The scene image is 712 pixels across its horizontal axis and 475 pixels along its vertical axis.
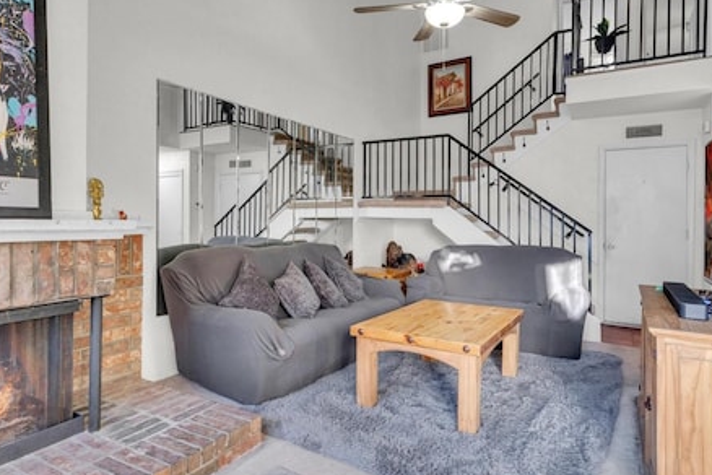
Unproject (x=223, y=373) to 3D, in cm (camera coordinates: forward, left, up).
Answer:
(295, 83, -85)

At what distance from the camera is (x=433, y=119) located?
7209 mm

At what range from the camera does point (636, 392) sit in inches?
129

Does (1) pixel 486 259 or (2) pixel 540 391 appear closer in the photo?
(2) pixel 540 391

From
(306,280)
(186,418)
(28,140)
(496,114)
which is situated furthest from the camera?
(496,114)

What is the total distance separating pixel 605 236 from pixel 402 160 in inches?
110

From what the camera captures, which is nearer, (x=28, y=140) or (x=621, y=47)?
(x=28, y=140)

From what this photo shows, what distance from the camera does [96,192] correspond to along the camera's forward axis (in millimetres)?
2596

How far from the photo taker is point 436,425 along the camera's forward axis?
2621 millimetres

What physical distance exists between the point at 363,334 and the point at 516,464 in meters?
1.06

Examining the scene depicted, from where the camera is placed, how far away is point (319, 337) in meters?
3.26

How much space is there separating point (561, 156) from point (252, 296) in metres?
4.36

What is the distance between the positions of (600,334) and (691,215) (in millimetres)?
1820

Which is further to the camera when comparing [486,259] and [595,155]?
[595,155]

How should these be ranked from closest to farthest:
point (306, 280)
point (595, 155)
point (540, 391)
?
point (540, 391) < point (306, 280) < point (595, 155)

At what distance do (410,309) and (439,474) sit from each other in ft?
4.77

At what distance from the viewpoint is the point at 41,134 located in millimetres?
2124

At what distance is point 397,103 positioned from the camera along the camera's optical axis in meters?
6.74

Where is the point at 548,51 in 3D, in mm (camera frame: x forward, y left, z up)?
(6275, -2600, 2523)

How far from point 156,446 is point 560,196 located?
17.3 ft

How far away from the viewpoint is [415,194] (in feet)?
19.6

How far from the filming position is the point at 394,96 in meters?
6.65

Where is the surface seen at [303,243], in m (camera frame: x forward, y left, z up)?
(4.58, 0.52, -0.05)
